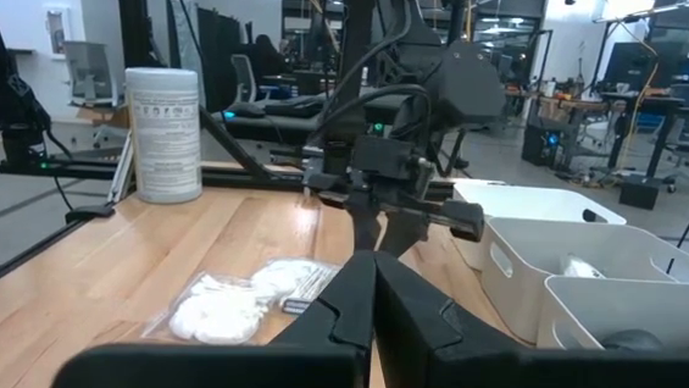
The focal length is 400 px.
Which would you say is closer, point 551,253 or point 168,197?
point 551,253

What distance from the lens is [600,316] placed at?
34.2 centimetres

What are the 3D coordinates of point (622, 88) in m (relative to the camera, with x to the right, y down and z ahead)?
(2.726, -1.033, 3.842)

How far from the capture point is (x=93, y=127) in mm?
3718

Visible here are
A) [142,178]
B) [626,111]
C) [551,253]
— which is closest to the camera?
[551,253]

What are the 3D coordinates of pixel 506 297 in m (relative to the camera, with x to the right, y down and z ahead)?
(0.164, 0.105, 0.397)

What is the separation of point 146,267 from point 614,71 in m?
4.691

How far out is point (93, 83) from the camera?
3.697m

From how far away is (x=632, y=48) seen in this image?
3.849 metres

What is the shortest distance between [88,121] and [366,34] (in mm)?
4033

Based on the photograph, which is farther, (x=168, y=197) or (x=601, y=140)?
(x=601, y=140)

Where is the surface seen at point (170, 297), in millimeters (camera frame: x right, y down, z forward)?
(-177, 105, 394)

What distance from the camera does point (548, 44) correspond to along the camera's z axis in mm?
4524

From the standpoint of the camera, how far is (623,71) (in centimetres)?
385.5

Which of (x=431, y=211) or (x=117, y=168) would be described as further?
(x=117, y=168)

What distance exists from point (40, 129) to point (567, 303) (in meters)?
0.914

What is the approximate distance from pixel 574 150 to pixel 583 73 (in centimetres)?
127.3

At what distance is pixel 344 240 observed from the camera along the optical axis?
1.809ft

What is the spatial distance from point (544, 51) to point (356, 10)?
15.744 feet

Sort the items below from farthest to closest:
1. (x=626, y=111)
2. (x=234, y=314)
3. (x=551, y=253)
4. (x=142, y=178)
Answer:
(x=626, y=111)
(x=142, y=178)
(x=551, y=253)
(x=234, y=314)

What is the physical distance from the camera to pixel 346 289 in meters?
0.078

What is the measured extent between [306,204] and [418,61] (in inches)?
11.94

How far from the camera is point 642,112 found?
3.508m
